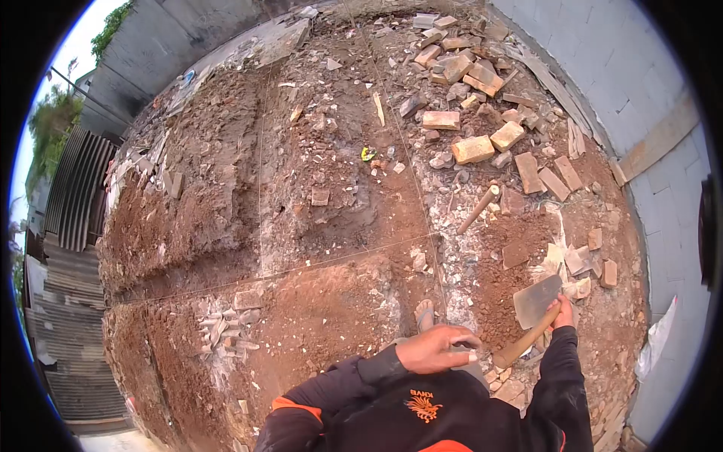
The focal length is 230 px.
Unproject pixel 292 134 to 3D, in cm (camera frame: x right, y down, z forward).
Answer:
(-46.2, -61.8, 132.4)

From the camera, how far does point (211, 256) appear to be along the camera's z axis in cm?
164.7

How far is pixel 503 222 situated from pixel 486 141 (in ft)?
1.455

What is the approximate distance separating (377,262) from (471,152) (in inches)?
30.82

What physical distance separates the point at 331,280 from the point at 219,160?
4.420ft

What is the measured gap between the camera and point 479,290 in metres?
1.030

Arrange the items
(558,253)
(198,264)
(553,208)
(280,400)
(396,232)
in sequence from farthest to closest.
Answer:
(198,264), (396,232), (553,208), (558,253), (280,400)

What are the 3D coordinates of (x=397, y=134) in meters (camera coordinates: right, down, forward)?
(0.229, -0.691, 1.521)

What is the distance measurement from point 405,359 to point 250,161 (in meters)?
1.975

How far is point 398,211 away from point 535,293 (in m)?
0.947

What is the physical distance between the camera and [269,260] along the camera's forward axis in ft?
5.189

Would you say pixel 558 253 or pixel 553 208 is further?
pixel 553 208

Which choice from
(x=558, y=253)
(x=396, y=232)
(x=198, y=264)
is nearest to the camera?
(x=558, y=253)

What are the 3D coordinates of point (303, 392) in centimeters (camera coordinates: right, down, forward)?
(-10.2, 26.7, 30.8)

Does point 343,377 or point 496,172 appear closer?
point 343,377

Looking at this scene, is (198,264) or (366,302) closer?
(366,302)

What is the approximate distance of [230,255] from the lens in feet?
5.421

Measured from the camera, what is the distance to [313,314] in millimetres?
1084

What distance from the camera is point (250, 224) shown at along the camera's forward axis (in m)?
1.662

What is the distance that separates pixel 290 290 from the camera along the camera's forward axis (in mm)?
1212

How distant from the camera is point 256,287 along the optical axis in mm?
1418

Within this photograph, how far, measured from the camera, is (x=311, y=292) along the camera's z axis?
44.91 inches

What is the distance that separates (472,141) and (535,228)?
22.32 inches
